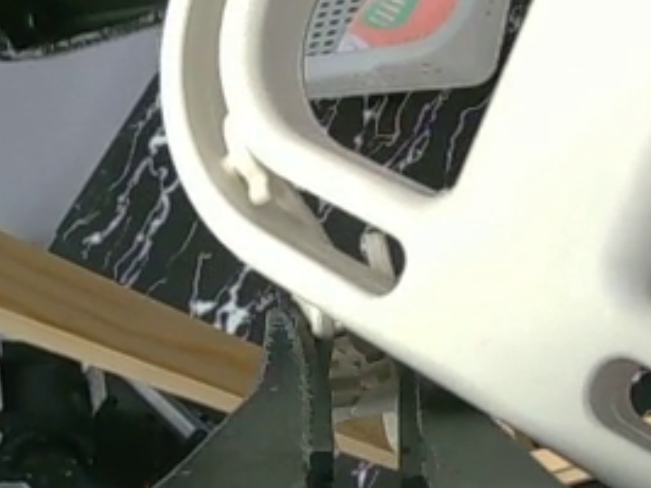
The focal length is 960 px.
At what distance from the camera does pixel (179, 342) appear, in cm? around 30.6cm
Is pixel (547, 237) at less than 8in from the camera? yes
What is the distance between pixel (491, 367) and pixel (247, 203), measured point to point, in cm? around 3.9cm
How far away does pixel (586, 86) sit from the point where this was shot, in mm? around 97mm
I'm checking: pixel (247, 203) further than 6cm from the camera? yes
